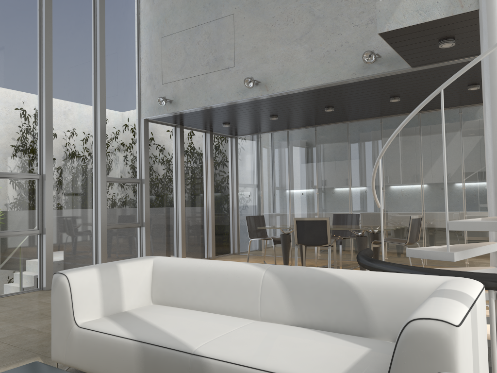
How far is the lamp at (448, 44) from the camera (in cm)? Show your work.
Opposite edges: (438, 44), (455, 42)
Real size ≈ 16.8 cm
Size in pixels = √((455 - 438)² + (44 - 42)²) = 17 px
Focal length ≈ 430 px
Distance = focal length × real size / size in pixels = 430 × 16.8 / 17 = 424.9 cm
